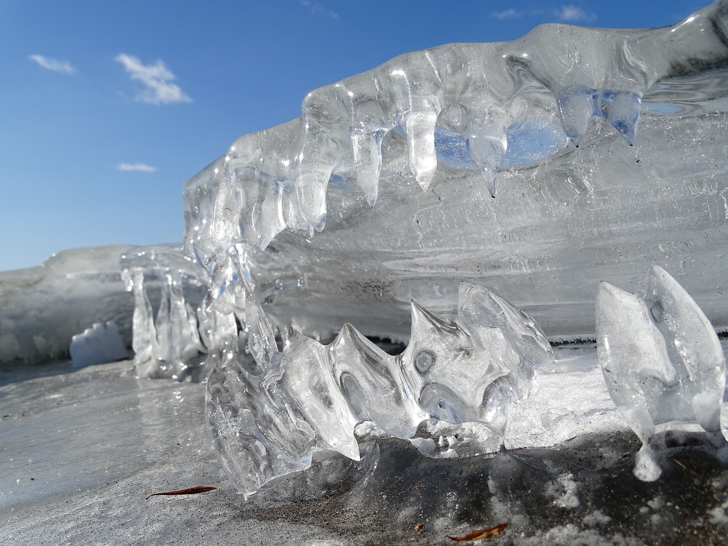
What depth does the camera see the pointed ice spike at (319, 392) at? 428 mm
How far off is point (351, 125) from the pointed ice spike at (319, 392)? 208 mm
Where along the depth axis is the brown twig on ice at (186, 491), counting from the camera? 422 mm
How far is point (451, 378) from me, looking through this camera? 405 mm
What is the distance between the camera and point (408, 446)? 427 mm
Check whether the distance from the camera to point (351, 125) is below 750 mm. yes
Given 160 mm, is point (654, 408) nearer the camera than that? no
